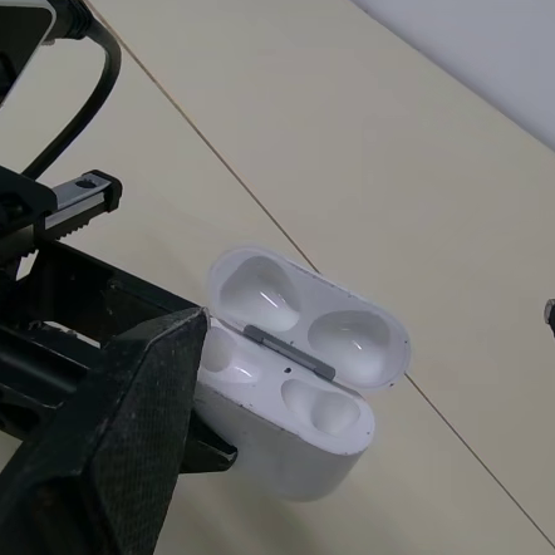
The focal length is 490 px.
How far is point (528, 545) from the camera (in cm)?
23.9
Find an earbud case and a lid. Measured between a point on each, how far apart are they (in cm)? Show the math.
Earbud case: pixel (296, 345), depth: about 12.2 cm
Lid: pixel (269, 298), depth: about 12.9 cm
Offset across the image: about 1.4 cm
Depth offset = 12.9 - 12.2 = 0.7 cm
Distance = sqrt(offset across the image^2 + depth offset^2) = sqrt(1.4^2 + 0.7^2) = 1.6 cm
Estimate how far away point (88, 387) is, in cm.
6.6
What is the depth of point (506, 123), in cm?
60.2
